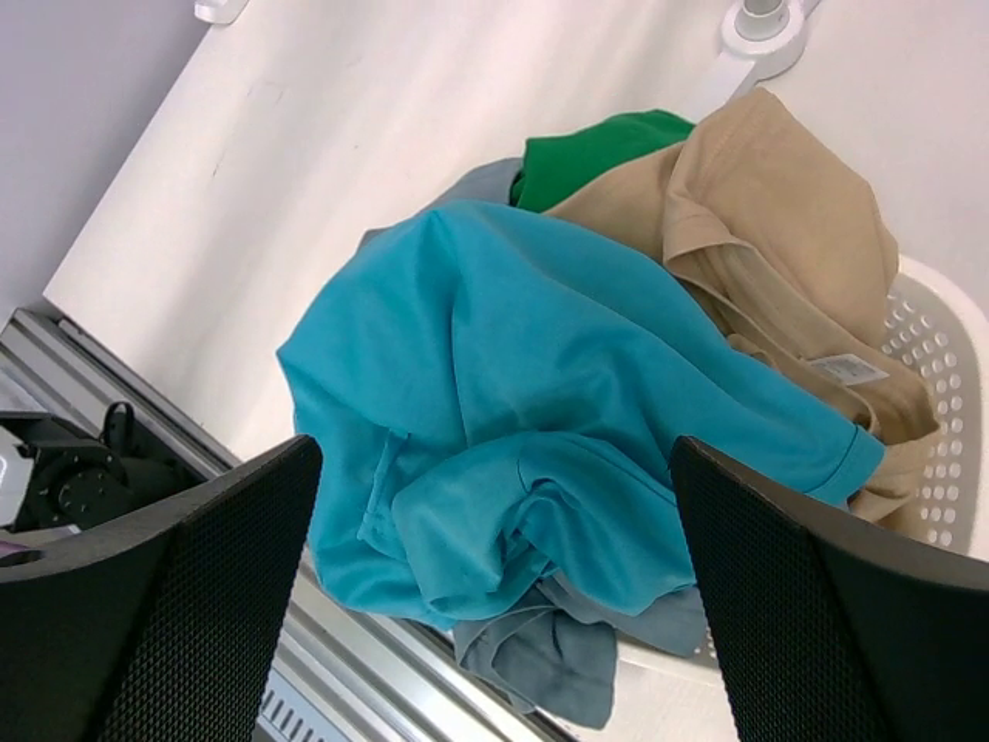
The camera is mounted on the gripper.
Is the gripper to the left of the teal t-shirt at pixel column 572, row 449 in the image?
Yes
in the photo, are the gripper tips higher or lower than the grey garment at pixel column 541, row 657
The gripper tips are higher in the photo.
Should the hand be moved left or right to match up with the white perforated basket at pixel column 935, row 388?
For the white perforated basket at pixel column 935, row 388, it's right.
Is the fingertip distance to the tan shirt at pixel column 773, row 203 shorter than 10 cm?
No
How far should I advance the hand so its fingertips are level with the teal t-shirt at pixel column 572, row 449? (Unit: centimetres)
Approx. 6 cm.
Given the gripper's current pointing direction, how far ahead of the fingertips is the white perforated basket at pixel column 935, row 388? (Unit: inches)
Something like 5 in.
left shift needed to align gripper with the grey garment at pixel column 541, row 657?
No
